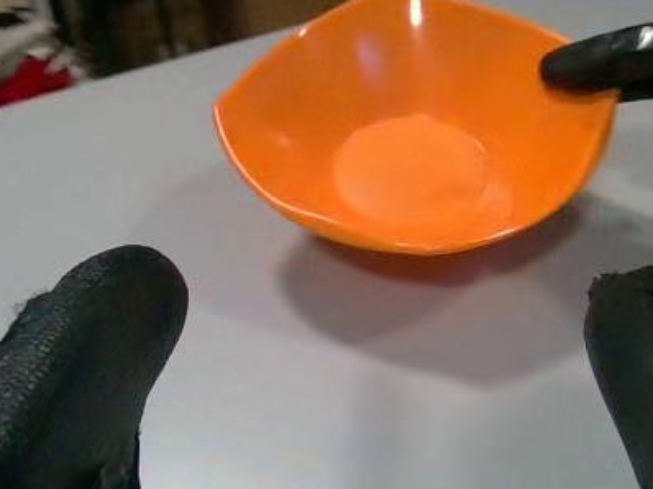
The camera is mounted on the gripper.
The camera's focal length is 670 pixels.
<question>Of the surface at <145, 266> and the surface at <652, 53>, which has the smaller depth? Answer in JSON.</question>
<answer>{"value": "surface at <145, 266>"}</answer>
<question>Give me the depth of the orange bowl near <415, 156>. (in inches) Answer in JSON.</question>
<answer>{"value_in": 15.9}</answer>
